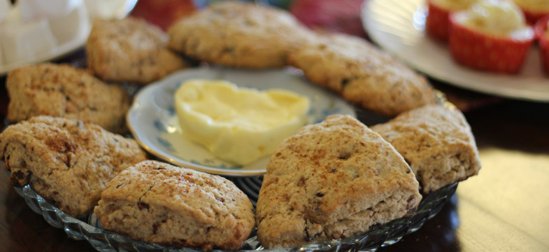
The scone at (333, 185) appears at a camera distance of 15.8 inches.
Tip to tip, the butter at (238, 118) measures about 3.5 inches.
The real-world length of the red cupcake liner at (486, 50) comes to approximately 2.5 inches.
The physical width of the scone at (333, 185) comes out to 3.3 inches.
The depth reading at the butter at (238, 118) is 19.7 inches.
